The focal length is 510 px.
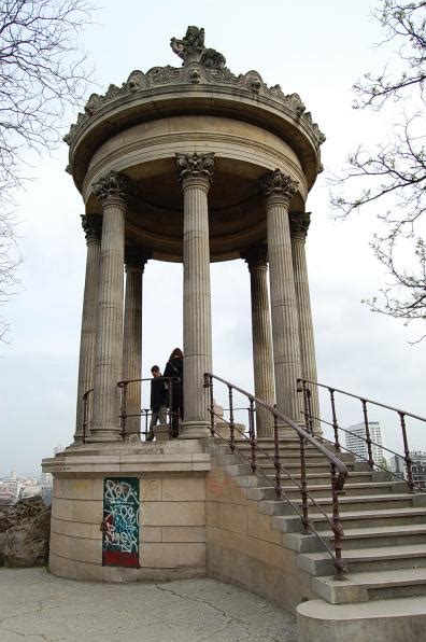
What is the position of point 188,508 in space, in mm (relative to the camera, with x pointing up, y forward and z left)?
(-3494, 9438, 451)

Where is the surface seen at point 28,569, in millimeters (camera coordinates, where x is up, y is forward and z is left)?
(-5609, 11469, 4174)

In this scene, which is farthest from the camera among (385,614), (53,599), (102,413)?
(102,413)

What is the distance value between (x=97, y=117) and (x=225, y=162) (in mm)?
3542

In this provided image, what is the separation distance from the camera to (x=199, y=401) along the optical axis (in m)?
10.7

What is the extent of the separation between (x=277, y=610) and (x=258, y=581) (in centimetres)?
77

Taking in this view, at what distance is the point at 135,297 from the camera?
16.9 meters

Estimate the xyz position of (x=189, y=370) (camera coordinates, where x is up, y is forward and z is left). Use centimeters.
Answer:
(-105, 1089, 50)

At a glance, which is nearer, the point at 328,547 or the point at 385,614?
the point at 385,614

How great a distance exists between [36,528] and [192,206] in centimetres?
867

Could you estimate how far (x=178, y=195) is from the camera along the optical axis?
644 inches

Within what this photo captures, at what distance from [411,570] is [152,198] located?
1332 cm

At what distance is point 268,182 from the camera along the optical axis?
13133mm

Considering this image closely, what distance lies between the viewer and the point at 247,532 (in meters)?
7.84

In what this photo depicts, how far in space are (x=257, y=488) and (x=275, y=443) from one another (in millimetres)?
845

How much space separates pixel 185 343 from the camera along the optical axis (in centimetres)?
1116

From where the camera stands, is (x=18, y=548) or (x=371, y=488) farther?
(x=18, y=548)

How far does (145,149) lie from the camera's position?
41.2 ft

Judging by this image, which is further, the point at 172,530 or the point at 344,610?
the point at 172,530

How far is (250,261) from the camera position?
17.8 meters

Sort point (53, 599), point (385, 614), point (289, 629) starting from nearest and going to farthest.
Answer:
point (385, 614) < point (289, 629) < point (53, 599)

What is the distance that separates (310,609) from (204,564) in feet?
14.3

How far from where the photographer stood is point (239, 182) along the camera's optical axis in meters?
15.5
